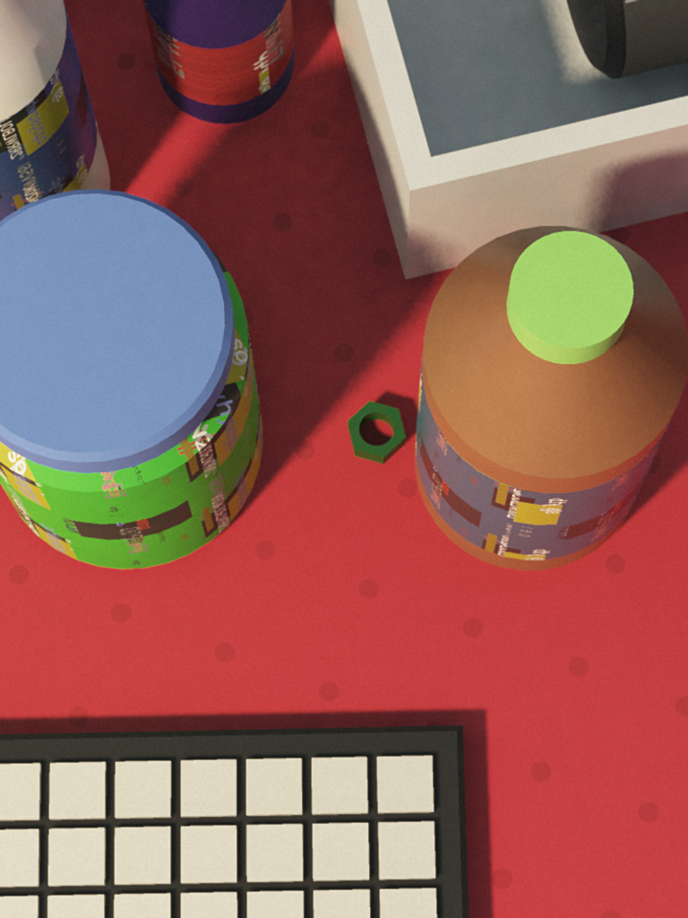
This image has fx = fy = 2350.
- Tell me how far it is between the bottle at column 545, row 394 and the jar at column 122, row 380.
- ~10.9 cm.
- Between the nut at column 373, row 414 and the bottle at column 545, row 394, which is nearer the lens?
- The bottle.
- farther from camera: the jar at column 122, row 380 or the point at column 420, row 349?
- The point at column 420, row 349.
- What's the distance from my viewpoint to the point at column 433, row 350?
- ~61.5 cm.
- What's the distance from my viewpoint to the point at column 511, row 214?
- ~70.8 cm.
